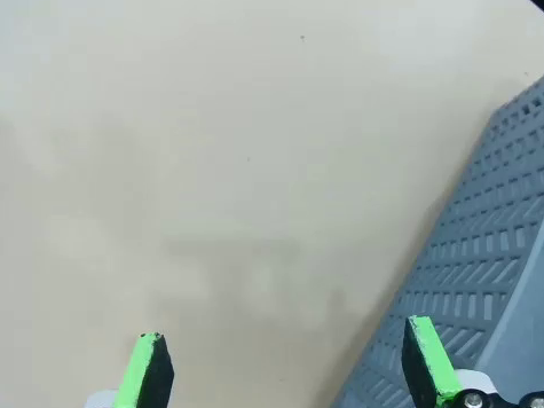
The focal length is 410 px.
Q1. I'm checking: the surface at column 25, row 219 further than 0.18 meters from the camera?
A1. Yes.

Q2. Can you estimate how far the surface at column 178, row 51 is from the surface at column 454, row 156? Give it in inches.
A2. 8.1 inches.

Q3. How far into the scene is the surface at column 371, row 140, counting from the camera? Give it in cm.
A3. 27.1 centimeters.

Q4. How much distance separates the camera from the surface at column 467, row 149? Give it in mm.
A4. 280 millimeters.

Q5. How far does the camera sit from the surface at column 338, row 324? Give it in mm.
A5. 248 millimeters.

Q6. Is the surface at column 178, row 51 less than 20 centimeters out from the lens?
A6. No.

